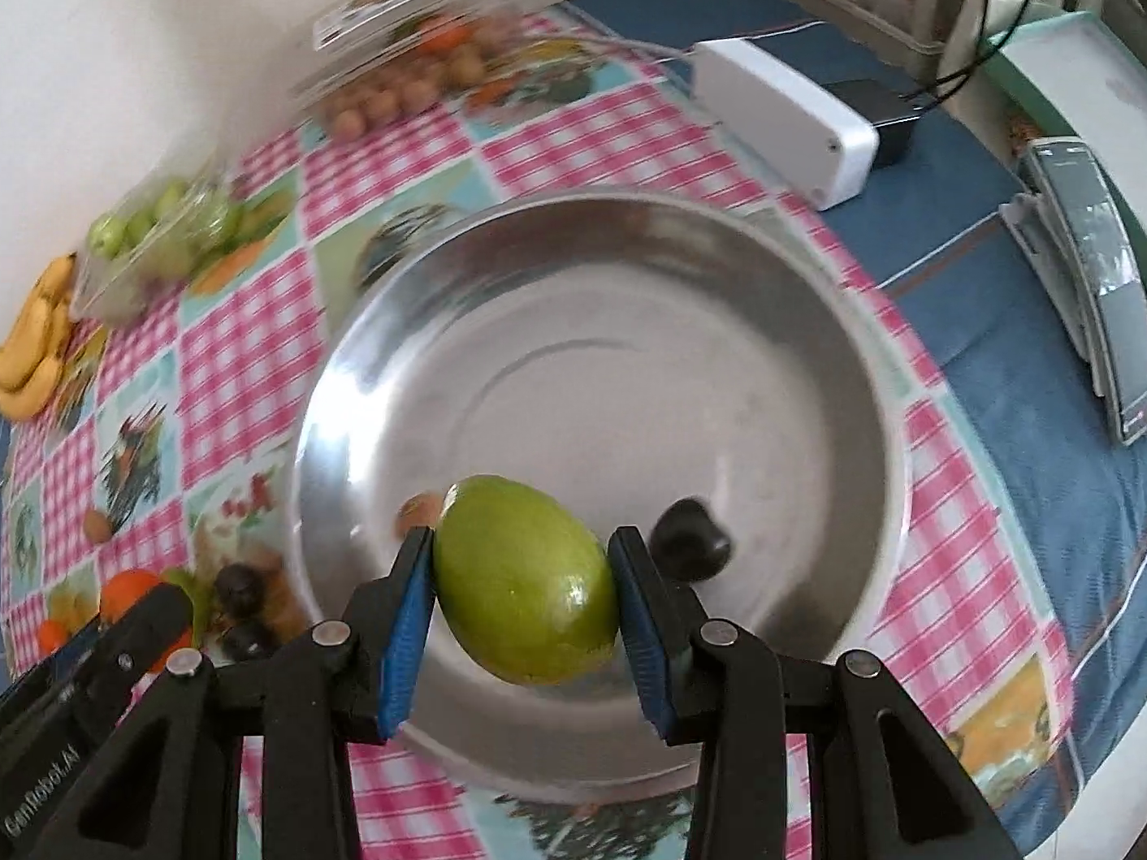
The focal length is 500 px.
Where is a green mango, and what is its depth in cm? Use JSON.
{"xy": [525, 614], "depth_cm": 9.4}
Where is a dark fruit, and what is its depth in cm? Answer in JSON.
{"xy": [690, 541], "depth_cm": 14.9}
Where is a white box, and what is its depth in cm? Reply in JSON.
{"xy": [781, 110], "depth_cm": 18.6}
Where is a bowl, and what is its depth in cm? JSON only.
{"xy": [603, 277], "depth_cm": 21.3}
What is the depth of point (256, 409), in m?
0.251
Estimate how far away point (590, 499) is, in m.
0.186
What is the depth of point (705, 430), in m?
0.182
